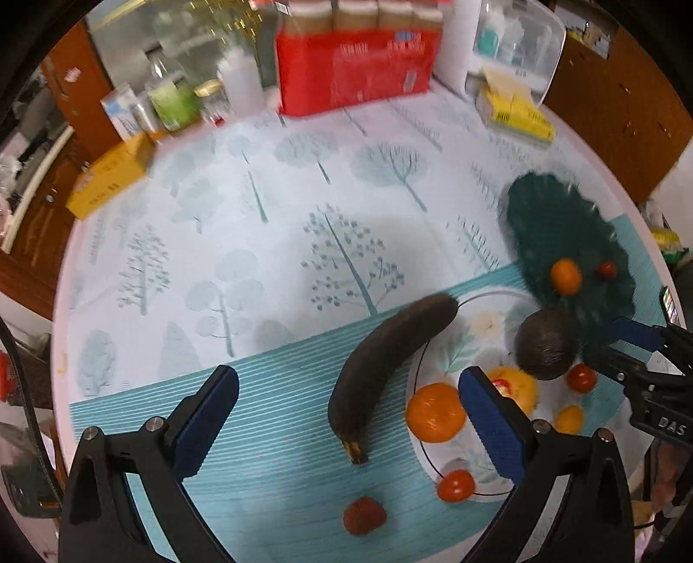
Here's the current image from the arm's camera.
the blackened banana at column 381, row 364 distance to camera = 176 millimeters
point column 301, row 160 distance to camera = 299 millimeters
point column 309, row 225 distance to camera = 258 millimeters
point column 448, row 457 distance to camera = 173 millimeters
